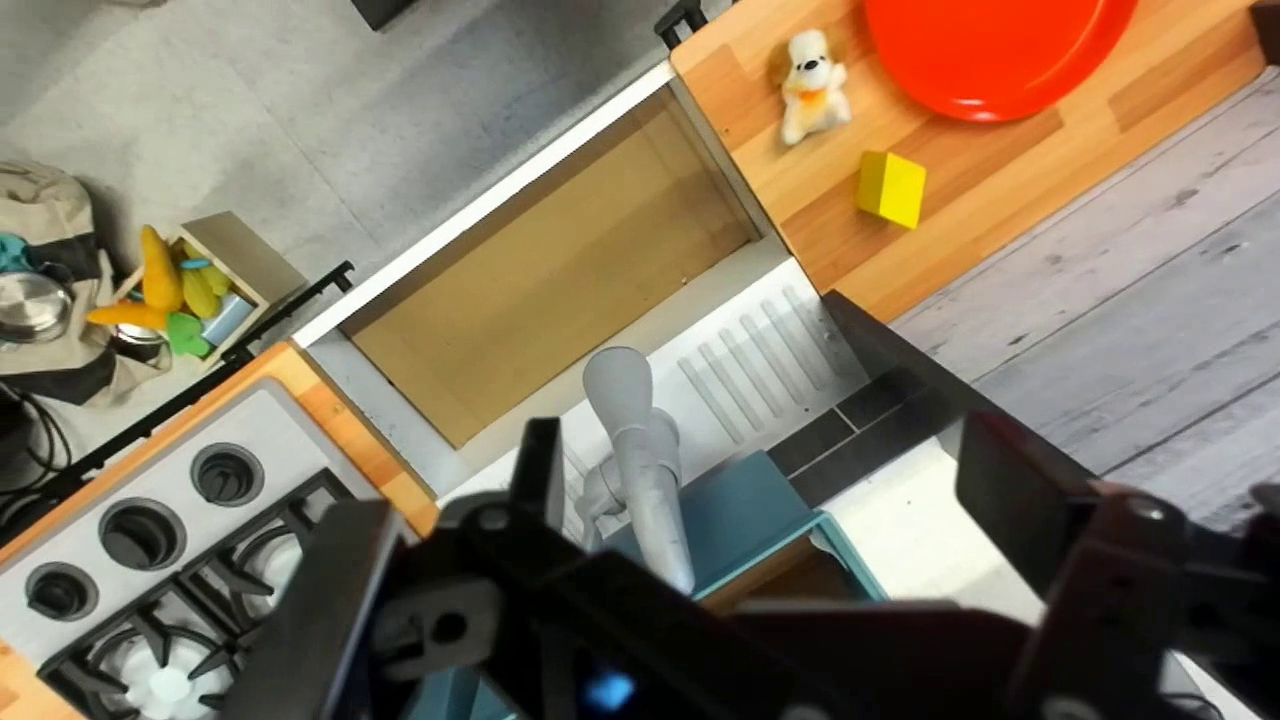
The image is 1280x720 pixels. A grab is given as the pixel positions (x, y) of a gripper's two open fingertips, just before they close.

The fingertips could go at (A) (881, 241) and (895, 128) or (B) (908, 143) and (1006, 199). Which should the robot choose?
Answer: A

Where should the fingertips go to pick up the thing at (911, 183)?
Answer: [[874, 230], [887, 138]]

